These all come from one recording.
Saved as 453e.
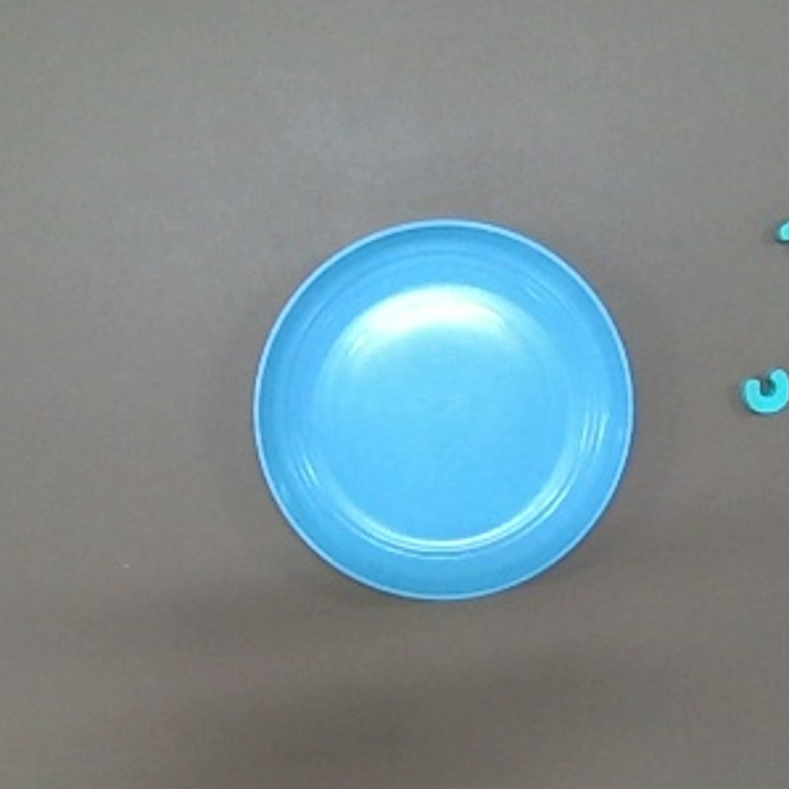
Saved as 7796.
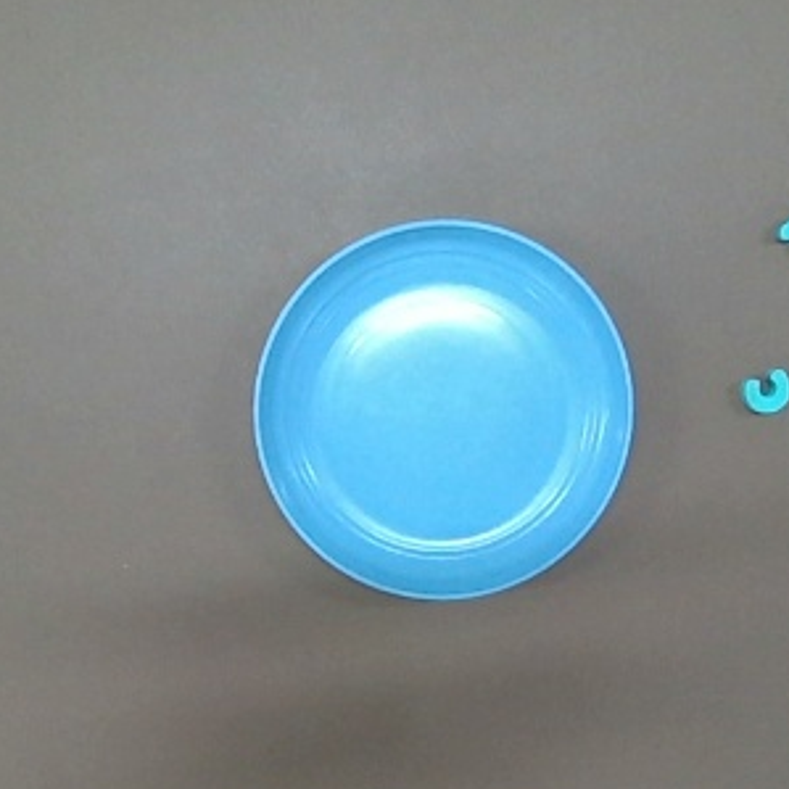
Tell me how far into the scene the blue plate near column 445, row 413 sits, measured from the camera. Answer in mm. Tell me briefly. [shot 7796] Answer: From the lens, the blue plate near column 445, row 413 is about 548 mm away.
